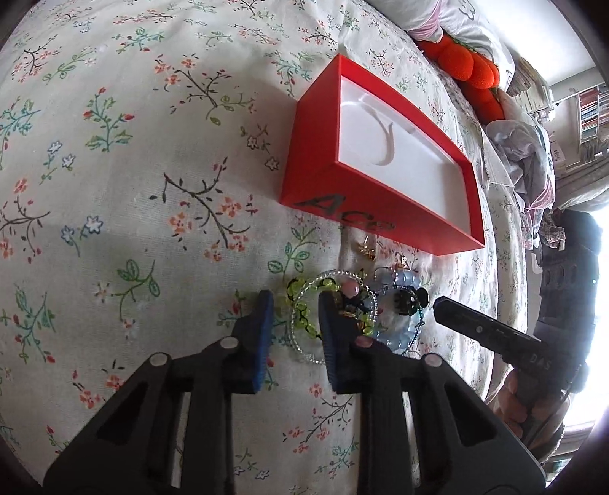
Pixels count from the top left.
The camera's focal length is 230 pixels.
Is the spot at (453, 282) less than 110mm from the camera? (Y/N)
N
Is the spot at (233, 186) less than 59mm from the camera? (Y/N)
N
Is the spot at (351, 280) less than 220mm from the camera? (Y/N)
Y
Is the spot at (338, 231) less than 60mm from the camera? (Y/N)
N
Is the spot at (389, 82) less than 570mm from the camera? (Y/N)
Y
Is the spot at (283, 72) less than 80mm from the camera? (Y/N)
N
